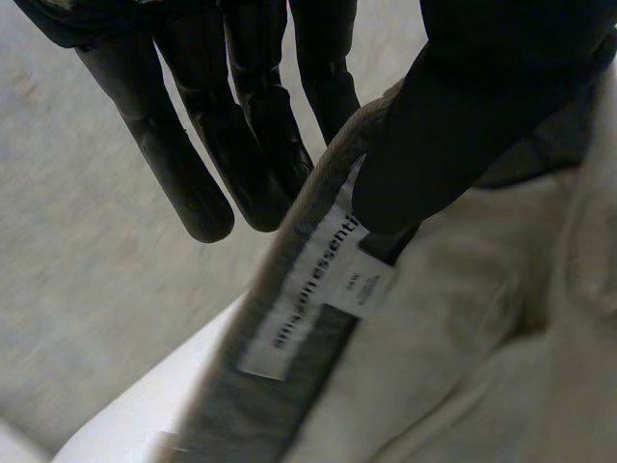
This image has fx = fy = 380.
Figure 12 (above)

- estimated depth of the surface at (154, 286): 575 mm
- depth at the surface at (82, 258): 534 mm
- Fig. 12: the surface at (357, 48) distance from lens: 637 mm
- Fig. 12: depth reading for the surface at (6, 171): 489 mm
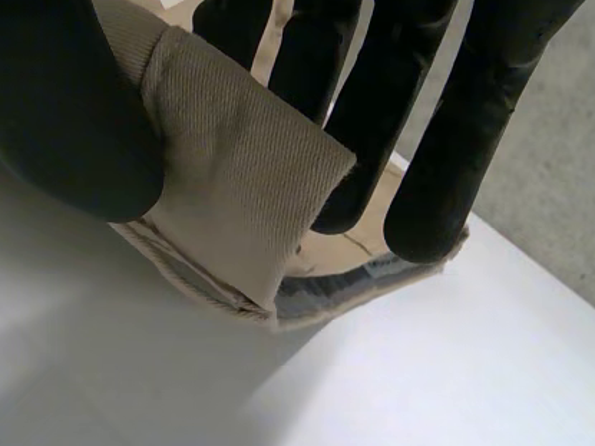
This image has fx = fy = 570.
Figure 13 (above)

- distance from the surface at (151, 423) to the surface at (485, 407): 191 mm
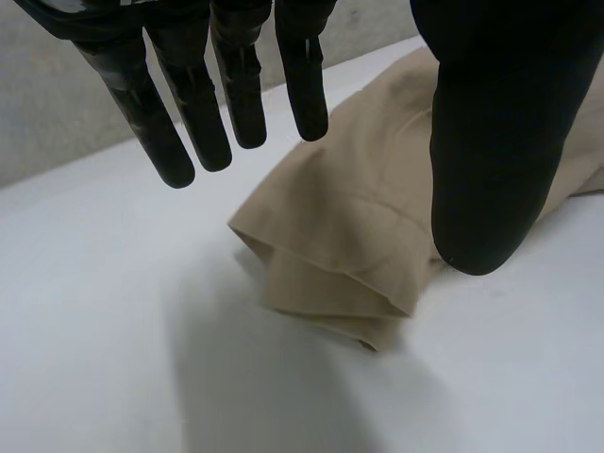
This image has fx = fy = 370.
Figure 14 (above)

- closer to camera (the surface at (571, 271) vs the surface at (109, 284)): The surface at (571, 271)
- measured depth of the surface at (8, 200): 533 mm
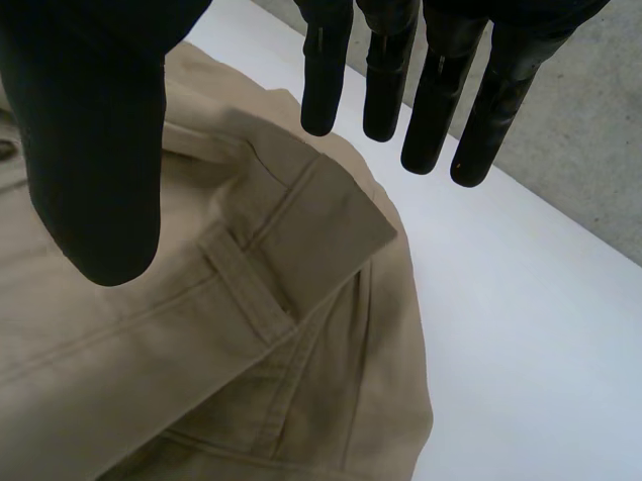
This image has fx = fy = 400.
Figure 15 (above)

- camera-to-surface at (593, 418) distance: 257 mm
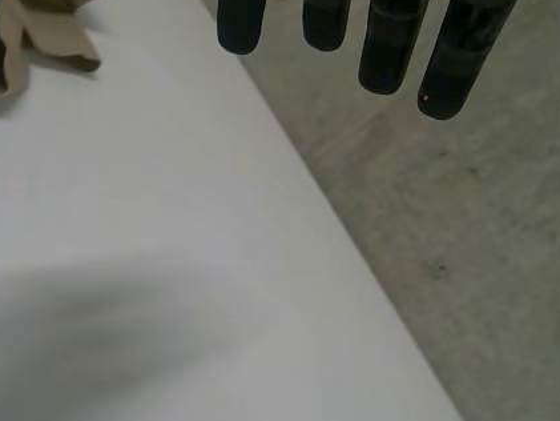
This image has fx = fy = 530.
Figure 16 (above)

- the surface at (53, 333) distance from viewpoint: 275 mm
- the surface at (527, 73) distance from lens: 604 mm
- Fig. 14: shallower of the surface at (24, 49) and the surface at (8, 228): The surface at (8, 228)
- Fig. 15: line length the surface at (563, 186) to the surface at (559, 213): 39 mm
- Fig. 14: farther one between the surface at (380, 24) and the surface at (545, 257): The surface at (380, 24)
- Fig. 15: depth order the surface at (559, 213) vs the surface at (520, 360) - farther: The surface at (559, 213)
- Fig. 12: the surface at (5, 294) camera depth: 508 mm
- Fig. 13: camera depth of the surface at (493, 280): 486 mm
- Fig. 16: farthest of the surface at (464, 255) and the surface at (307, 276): The surface at (464, 255)
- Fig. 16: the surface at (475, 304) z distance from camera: 634 mm
